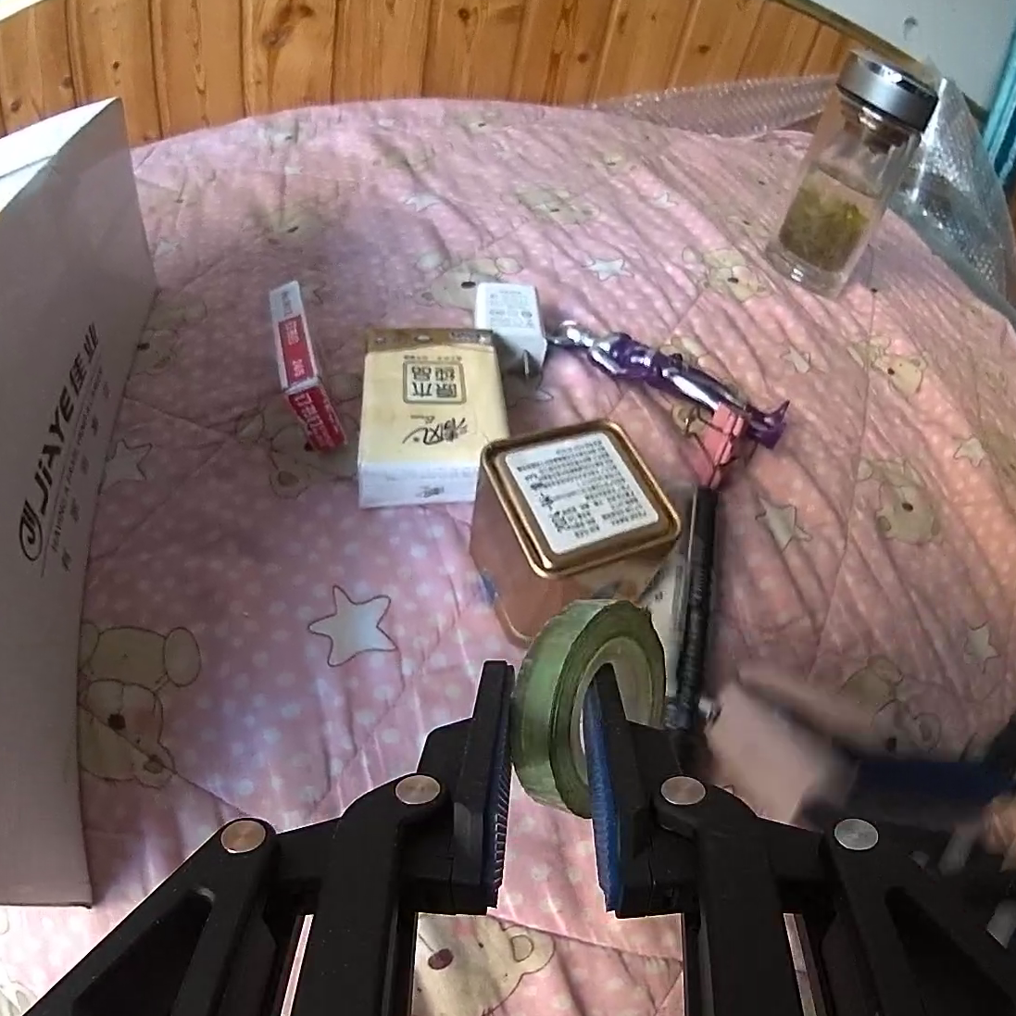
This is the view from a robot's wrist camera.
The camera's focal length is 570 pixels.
Would the charger plug near <511, 317> need a longer hook than the tape roll near <545, 713> to pull it in to the camera? Answer in JSON. -> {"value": "yes"}
If someone at the camera is told to take the leftmost of the two, which do they pick, the tissue pack near <426, 419> or the jar near <843, 178>? Answer in JSON. -> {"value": "the tissue pack"}
Scanning the image like a line of English text, which would you come to first, the tape roll near <545, 713> or the pen near <699, 604>? Answer in JSON. -> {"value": "the tape roll"}
Is it true or false that the tape roll near <545, 713> lies on the side of the jar near <843, 178> opposite the right? Answer in JSON. -> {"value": "true"}
If this photo were flipped upside down, would the tape roll near <545, 713> appear below the jar near <843, 178>? Answer in JSON. -> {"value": "no"}
